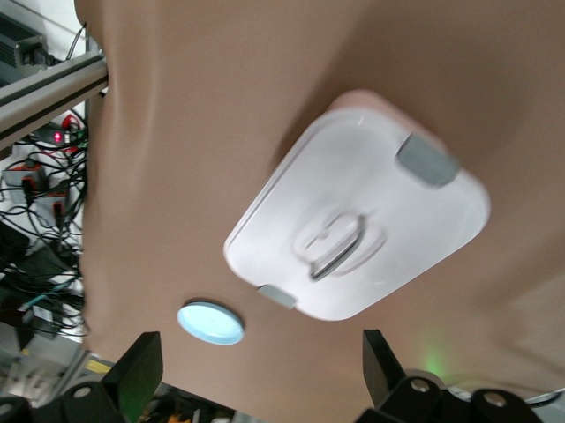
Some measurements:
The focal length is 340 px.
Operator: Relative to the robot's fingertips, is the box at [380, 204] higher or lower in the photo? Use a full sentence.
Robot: In the photo, the box at [380, 204] appears higher than the robot's fingertips.
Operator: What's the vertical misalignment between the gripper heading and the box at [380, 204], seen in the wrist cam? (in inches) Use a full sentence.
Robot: To line the gripper up with the box at [380, 204] in its own frame, it must move 1.7 in up.
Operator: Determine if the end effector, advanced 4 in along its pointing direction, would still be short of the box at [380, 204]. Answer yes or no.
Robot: yes
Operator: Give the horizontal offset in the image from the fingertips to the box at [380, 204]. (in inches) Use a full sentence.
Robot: To line the gripper up with the box at [380, 204], it needs to move 4.9 in right.
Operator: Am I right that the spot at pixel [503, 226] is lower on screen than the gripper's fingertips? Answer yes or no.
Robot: No.
